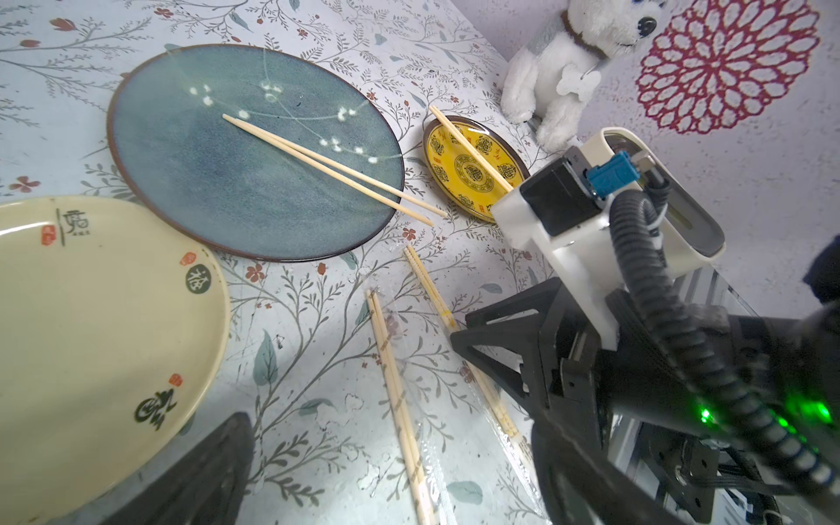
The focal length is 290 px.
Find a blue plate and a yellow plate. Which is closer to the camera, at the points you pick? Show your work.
Blue plate: pixel (240, 195), depth ≈ 21.0 cm
Yellow plate: pixel (115, 305), depth ≈ 16.0 cm
Compare the depths: 16.0 < 21.0
Closer to the camera: yellow plate
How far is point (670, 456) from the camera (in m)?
0.255
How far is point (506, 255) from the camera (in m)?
0.307
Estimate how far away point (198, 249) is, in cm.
17.8
